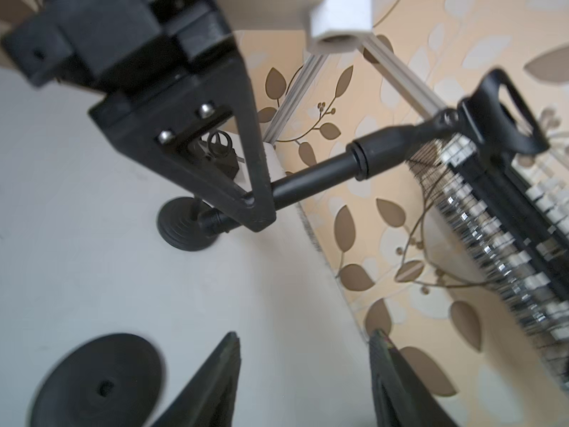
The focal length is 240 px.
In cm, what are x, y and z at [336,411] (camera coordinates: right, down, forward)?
(9.1, 31.7, 41.1)

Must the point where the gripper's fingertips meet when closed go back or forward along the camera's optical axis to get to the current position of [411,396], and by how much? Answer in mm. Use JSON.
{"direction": "back", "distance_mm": 34}

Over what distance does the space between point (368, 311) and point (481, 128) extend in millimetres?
519

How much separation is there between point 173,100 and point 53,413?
348mm

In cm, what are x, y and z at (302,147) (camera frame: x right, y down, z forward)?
(6.2, -19.9, 76.4)

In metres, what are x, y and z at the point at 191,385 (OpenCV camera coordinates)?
(-0.026, 0.045, 0.070)

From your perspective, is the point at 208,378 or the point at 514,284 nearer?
the point at 208,378

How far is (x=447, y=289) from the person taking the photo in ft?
1.471

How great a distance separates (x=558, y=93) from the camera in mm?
338

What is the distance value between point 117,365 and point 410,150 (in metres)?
0.392

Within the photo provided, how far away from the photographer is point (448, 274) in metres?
0.444

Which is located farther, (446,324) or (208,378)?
(446,324)

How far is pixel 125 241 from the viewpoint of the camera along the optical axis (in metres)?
0.411

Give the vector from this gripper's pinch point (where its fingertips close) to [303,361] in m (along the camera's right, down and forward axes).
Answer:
(0.028, 0.202, 0.342)

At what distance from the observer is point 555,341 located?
0.251 m

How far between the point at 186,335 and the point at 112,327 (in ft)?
0.305

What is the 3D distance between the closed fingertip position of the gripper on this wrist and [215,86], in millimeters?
107

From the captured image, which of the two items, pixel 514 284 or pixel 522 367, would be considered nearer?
pixel 514 284

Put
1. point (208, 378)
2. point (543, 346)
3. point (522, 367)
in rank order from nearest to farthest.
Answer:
point (208, 378), point (543, 346), point (522, 367)

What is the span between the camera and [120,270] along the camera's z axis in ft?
1.249

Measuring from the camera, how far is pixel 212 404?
0.237ft

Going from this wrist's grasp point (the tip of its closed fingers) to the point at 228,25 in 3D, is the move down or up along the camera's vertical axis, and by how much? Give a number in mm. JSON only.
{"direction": "up", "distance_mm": 116}

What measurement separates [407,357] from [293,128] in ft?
2.221

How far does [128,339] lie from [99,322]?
4.2cm

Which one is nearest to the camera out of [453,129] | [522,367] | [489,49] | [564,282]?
[453,129]

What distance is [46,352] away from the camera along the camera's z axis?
29.5cm

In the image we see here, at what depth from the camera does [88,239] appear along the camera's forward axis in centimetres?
38.5
